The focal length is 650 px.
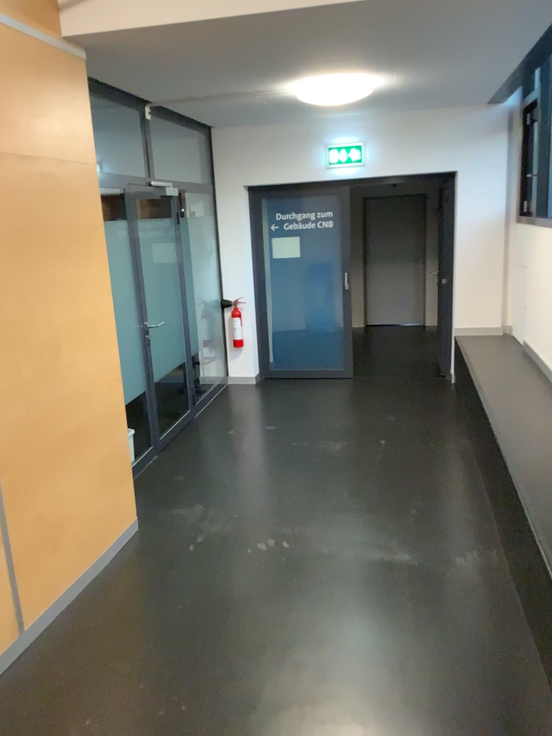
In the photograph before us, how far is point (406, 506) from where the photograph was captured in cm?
388

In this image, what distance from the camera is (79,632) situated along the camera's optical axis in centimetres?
274

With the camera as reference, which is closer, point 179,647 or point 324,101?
point 179,647

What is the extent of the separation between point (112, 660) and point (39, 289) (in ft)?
5.07

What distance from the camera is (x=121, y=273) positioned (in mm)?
4509

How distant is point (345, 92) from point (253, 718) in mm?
3874

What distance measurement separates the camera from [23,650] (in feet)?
8.46

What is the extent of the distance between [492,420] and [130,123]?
125 inches

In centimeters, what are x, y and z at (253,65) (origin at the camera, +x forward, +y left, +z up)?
(359, 12, 168)

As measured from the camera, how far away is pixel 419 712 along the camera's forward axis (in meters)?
2.19

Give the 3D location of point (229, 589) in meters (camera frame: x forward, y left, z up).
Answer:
(3.06, 0.22, -1.05)

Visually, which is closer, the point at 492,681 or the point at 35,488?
the point at 492,681

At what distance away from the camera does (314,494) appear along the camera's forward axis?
162 inches

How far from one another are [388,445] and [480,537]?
147 cm

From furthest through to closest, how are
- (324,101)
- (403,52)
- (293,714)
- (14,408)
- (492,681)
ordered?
(324,101) > (403,52) > (14,408) > (492,681) > (293,714)

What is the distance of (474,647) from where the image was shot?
8.39ft

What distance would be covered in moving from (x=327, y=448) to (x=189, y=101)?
277 centimetres

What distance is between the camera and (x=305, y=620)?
278 cm

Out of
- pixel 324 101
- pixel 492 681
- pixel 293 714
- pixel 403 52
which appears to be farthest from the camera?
pixel 324 101

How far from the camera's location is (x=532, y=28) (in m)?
3.25

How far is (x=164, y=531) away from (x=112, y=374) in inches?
37.8

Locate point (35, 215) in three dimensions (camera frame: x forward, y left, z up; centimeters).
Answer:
(272, 101, 64)

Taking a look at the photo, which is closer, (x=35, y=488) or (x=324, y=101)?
(x=35, y=488)
